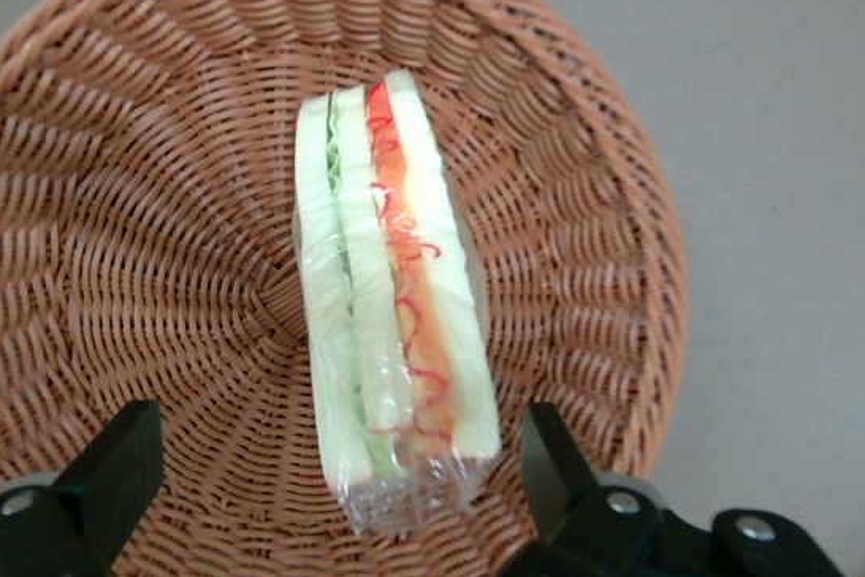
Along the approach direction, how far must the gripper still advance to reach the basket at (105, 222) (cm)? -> Approx. 11.2cm.
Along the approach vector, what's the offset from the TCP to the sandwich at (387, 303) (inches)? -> Approx. 0.5in.
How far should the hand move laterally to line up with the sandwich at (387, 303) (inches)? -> Right by 0.4in.
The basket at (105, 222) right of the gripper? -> No.
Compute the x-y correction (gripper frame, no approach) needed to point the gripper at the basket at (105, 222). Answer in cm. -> Left by 11.3cm, then up by 3.1cm.
